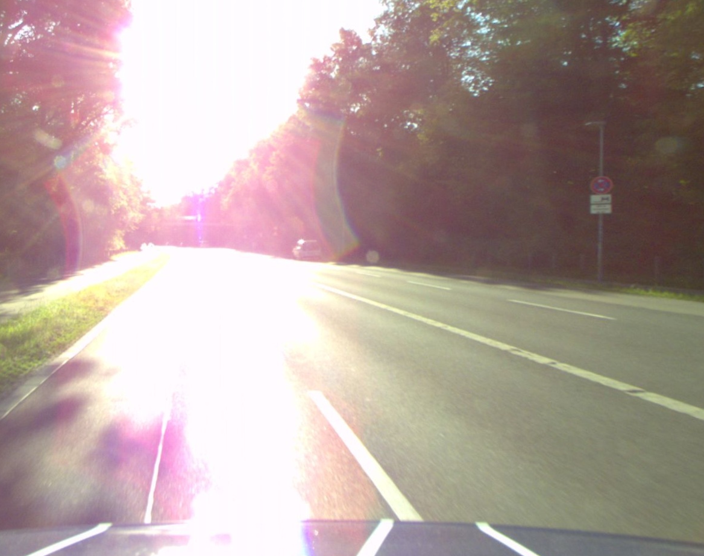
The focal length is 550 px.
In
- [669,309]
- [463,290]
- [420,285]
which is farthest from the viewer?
[420,285]

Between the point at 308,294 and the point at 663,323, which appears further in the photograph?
the point at 308,294

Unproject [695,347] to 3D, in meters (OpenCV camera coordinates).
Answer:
(4.64, 0.94, 9.66)

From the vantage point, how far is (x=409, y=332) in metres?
10.5

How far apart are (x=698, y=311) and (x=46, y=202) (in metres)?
26.3

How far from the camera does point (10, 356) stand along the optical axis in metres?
7.25

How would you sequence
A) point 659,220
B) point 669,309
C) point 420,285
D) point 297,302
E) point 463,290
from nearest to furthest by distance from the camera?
point 669,309
point 297,302
point 463,290
point 420,285
point 659,220

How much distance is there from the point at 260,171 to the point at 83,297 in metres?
63.9

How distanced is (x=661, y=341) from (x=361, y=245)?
44.0m

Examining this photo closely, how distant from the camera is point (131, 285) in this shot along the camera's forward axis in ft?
63.8

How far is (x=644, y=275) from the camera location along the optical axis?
22.2 metres

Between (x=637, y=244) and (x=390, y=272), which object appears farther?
(x=390, y=272)

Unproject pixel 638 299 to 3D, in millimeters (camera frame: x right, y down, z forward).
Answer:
(6445, 451, 15702)

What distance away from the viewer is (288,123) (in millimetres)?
67282

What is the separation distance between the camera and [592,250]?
24678 millimetres

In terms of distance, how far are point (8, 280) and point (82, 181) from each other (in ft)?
69.4

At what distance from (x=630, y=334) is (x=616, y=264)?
1305 centimetres

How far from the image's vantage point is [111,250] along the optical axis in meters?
51.4

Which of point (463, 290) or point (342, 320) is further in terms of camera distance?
point (463, 290)

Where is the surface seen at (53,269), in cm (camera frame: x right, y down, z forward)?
(-1656, -40, 2733)

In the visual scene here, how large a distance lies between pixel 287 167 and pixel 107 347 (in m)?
55.4

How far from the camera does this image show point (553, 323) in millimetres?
11724

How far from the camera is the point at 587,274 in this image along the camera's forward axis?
2358cm
